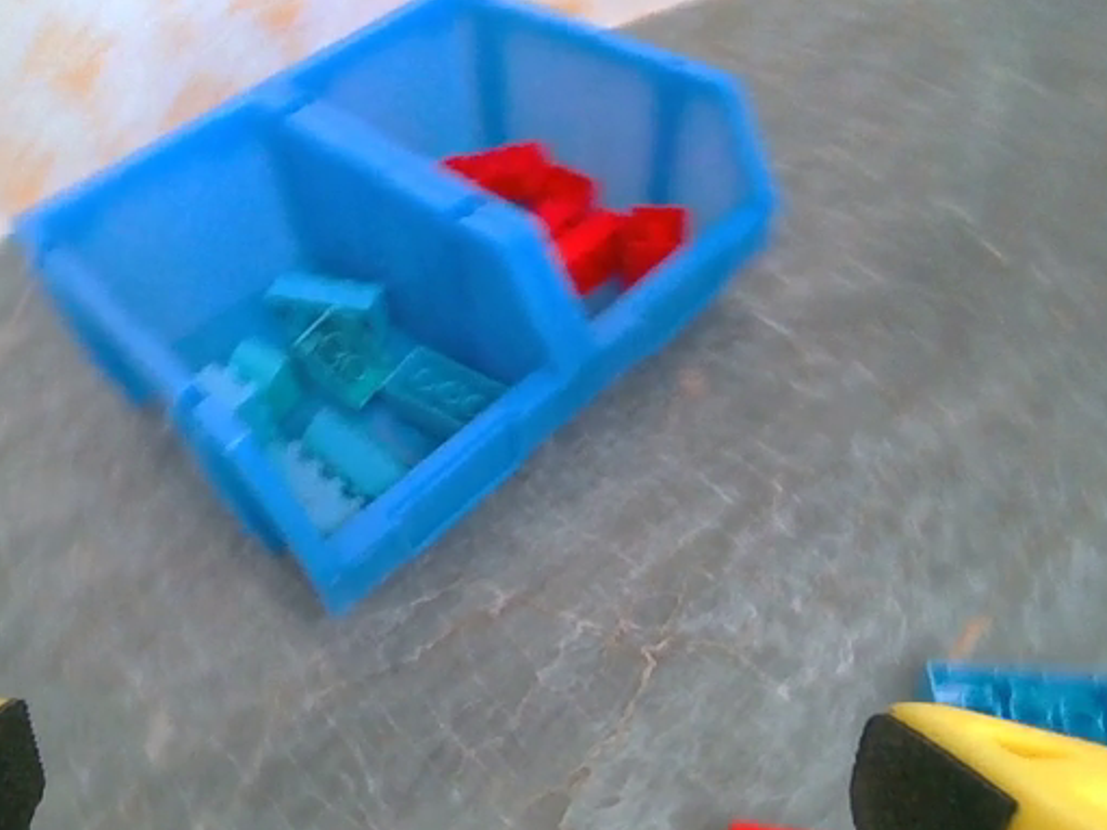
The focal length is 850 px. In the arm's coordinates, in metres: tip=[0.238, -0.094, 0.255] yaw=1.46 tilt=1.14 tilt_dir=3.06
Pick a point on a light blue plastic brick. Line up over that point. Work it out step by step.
Light blue plastic brick: at (1088, 707)
Where the gripper would land: below the image
Error right in the image ~ 0.211 m
Error up in the image ~ 0.080 m
Image right, in the arm's axes = (cos(yaw), sin(yaw)) = (cos(1.46), sin(1.46)) = (0.111, 0.994)
Image up, in the arm's axes = (-sin(yaw), cos(yaw)) = (-0.994, 0.111)
Move = error right * image right + error up * image up = 0.211 * (0.111, 0.994) + 0.080 * (-0.994, 0.111) = (-0.056, 0.219) m
Target = tip + move = (0.238, -0.094) + (-0.056, 0.219) = (0.182, 0.125) m
Length of the move = sqrt((-0.056)**2 + 0.219**2) = 0.226 m
Lined up before moving (within 0.02 m)? 0.226 >= 0.02, so no
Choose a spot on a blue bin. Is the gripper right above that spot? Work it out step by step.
Blue bin: at (313, 174)
Where the gripper would land: below the image
Error right in the image ~ -0.082 m
Error up in the image ~ 0.356 m
Image right, in the arm's axes = (cos(yaw), sin(yaw)) = (cos(1.46), sin(1.46)) = (0.111, 0.994)
Image up, in the arm's axes = (-sin(yaw), cos(yaw)) = (-0.994, 0.111)
Move = error right * image right + error up * image up = -0.082 * (0.111, 0.994) + 0.356 * (-0.994, 0.111) = (-0.363, -0.042) m
Target = tip + move = (0.238, -0.094) + (-0.363, -0.042) = (-0.125, -0.136) m
Length of the move = sqrt((-0.363)**2 + (-0.042)**2) = 0.365 m
Lined up (within 0.02 m)? 0.365 >= 0.02, so no
